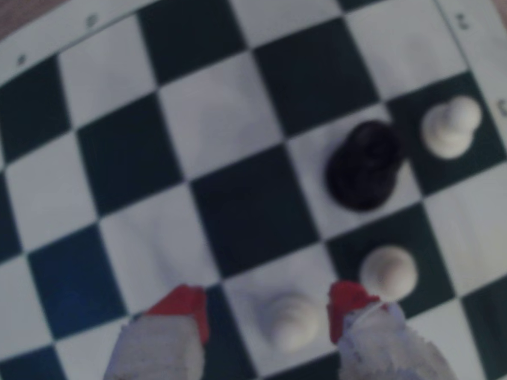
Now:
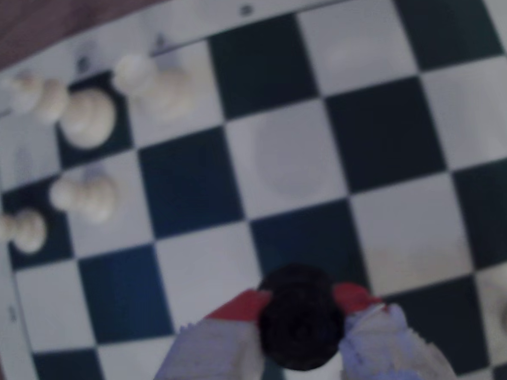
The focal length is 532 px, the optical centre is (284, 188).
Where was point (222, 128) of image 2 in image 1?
[3, 172]
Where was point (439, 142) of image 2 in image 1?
[181, 152]
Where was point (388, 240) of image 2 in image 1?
[143, 255]
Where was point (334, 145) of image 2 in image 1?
[88, 172]
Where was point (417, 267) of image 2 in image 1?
[174, 278]
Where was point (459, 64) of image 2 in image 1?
[199, 70]
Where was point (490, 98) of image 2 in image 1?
[232, 97]
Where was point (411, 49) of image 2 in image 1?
[152, 67]
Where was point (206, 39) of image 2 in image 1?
out of view
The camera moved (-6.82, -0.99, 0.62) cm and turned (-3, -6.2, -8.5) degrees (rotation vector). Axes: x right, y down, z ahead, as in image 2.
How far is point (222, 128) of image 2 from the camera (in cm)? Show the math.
Match in image 1: (3, 172)
Lens distortion: too large to triangulate
Depth ≈ 19.4 cm
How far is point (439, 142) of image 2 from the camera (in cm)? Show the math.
Match in image 1: (181, 152)
Lens distortion: too large to triangulate
Depth ≈ 18.1 cm
